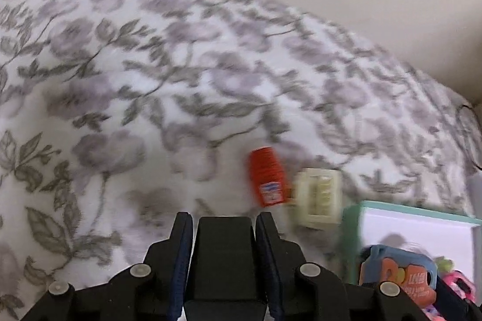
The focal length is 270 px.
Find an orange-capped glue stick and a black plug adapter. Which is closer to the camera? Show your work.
Orange-capped glue stick: at (267, 175), depth ~ 22.8 cm
Black plug adapter: at (226, 300), depth ~ 8.3 cm
Comparison: 8.3 < 22.8
Closer to the camera: black plug adapter
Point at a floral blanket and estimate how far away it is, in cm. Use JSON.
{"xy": [50, 116], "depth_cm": 23.1}
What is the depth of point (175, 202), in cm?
22.2
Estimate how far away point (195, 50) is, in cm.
29.8
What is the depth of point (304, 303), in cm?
6.8
